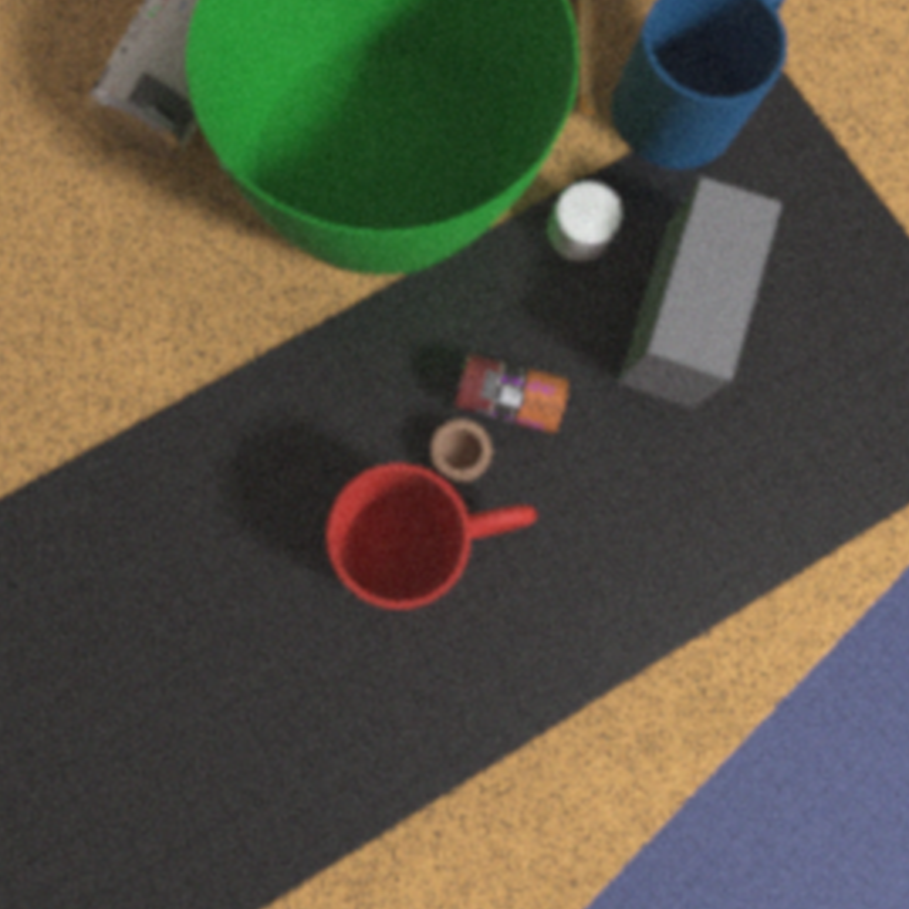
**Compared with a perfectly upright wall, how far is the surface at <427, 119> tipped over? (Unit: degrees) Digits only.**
90

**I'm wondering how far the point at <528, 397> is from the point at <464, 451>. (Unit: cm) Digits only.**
5

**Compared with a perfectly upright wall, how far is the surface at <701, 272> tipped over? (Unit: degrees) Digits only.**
90

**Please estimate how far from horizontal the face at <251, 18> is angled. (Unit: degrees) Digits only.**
80

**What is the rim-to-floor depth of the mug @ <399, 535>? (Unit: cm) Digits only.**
6

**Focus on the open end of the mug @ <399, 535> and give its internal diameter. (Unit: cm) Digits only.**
7

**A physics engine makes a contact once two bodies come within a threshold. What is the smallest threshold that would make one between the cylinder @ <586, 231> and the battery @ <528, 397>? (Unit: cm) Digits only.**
8

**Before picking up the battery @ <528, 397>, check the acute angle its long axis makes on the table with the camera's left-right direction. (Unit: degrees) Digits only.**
14

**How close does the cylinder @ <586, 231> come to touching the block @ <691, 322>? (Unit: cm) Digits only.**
3

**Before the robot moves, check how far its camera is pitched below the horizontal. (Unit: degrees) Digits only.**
79

